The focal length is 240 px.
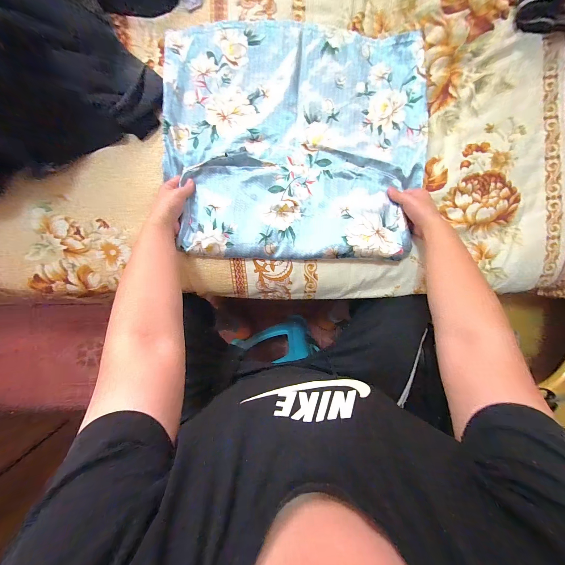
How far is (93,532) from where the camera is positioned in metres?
0.147

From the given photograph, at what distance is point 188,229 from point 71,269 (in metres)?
0.240

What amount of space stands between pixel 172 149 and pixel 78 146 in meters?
0.161

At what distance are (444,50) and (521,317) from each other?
0.688m

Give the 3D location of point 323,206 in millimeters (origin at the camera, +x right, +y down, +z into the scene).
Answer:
(76, -142, 452)

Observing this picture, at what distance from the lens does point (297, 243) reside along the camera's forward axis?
0.450 m

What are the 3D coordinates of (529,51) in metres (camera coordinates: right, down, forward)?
(0.452, -0.422, 0.446)

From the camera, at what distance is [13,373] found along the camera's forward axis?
0.932 meters

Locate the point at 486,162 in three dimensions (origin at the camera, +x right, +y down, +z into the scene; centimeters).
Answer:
(38.3, -22.6, 45.6)

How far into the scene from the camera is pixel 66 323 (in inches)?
40.65

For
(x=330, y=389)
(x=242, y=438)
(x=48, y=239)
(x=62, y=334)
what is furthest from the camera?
(x=62, y=334)

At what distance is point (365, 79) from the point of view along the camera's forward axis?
18.31 inches

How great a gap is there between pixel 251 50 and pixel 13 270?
2.019 feet

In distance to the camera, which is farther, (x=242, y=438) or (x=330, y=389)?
(x=330, y=389)

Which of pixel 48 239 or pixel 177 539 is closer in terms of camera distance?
pixel 177 539

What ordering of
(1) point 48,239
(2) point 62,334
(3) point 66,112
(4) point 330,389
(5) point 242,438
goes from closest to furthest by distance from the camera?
1. (5) point 242,438
2. (4) point 330,389
3. (3) point 66,112
4. (1) point 48,239
5. (2) point 62,334

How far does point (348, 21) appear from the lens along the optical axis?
17.84 inches

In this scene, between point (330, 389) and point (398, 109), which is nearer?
point (330, 389)

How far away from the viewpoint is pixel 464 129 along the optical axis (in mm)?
459

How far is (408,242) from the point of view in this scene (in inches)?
17.39

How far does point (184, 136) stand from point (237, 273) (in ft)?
0.890

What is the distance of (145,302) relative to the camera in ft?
0.957

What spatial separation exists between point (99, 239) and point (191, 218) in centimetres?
17.6
